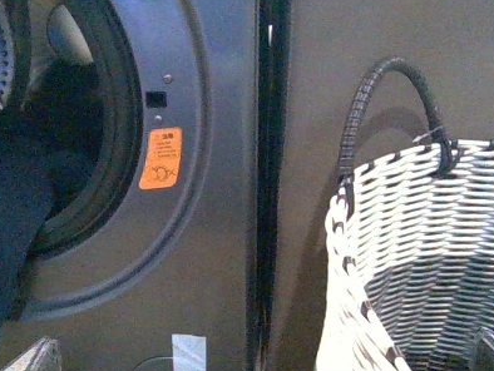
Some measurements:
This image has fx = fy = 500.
Quick one: lateral offset from the jaws to the looped handle? -> right by 4.6 inches
The orange sticker sideways from the fingers: how far? -> left by 2.2 inches
What distance separates the washing machine at [138, 229] from the camera? -> about 18.6 inches
Would you say the woven basket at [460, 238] is left or right of the gripper? -> right
how far do I still have to push forward to be even with the woven basket -> about 12.4 inches
right of the claw: the washing machine at [138, 229]? (Y/N) -> N
